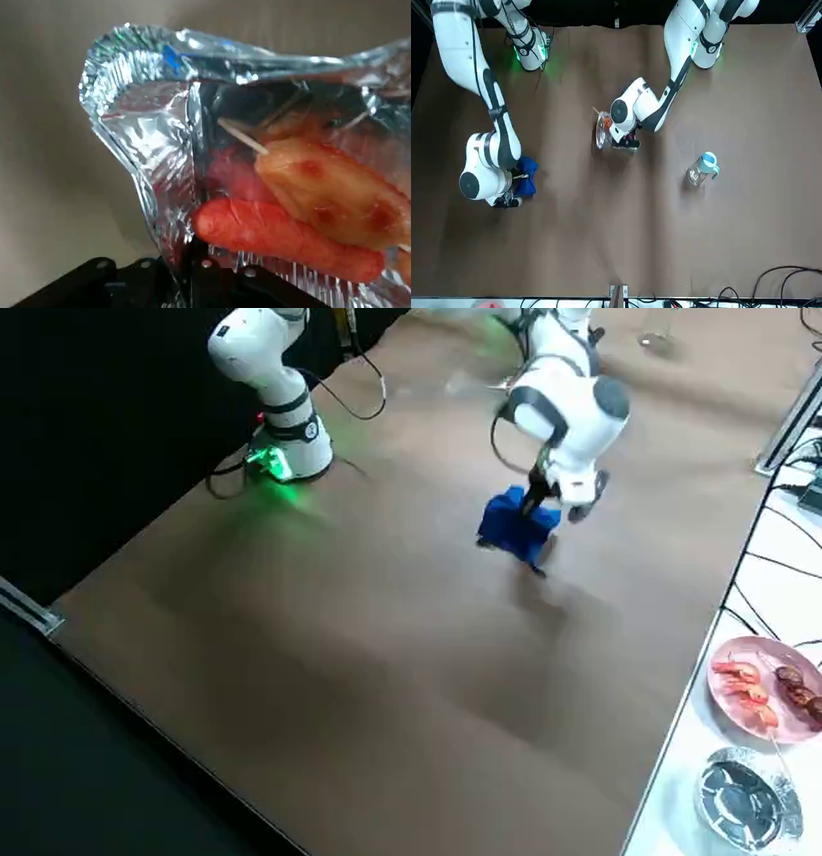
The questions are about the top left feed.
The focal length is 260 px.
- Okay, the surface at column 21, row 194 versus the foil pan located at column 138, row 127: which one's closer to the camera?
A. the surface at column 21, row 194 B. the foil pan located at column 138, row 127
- B.
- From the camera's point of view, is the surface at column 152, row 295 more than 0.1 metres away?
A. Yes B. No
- B.
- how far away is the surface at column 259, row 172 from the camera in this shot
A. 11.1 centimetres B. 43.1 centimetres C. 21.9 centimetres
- A.
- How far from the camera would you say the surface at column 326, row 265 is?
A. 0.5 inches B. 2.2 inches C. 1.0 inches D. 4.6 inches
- D.
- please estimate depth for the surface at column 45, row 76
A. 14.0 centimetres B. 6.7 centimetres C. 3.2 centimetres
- A.
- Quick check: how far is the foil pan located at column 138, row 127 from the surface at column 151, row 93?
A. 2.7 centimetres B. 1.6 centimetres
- B.
